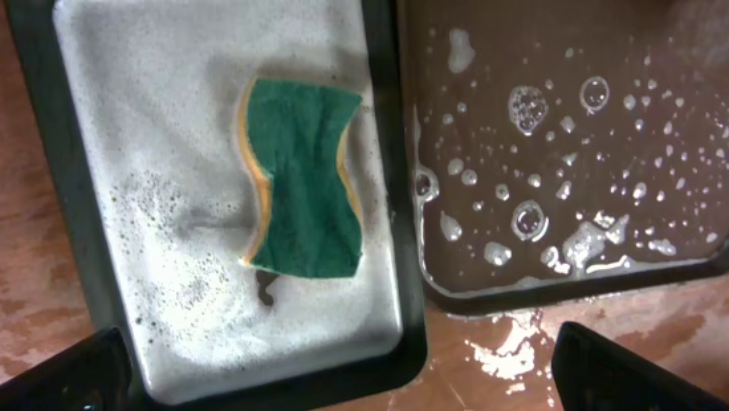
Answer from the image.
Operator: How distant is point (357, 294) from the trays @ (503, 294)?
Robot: 11.3 cm
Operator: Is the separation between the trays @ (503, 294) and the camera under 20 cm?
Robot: no
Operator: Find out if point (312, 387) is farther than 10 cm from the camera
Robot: yes
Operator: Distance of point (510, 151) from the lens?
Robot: 30.8 cm
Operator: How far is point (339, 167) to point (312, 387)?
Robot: 14.6 cm
